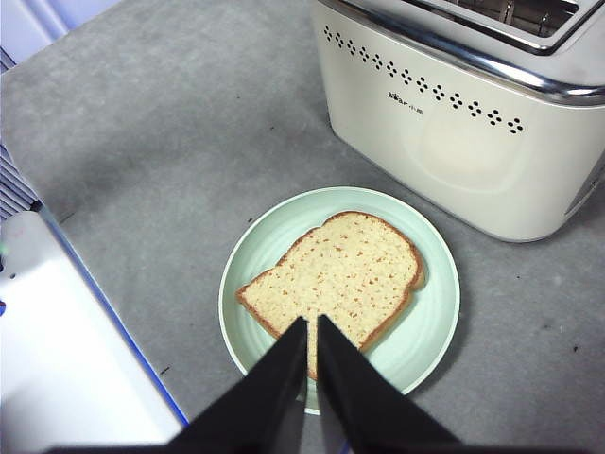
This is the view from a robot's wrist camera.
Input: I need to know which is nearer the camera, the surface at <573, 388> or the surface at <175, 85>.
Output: the surface at <573, 388>
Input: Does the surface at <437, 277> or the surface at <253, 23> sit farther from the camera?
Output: the surface at <253, 23>
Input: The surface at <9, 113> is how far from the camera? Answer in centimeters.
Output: 59.0 centimetres
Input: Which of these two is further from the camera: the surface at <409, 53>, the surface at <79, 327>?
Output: the surface at <79, 327>
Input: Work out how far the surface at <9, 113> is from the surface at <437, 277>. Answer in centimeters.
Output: 60.4 centimetres
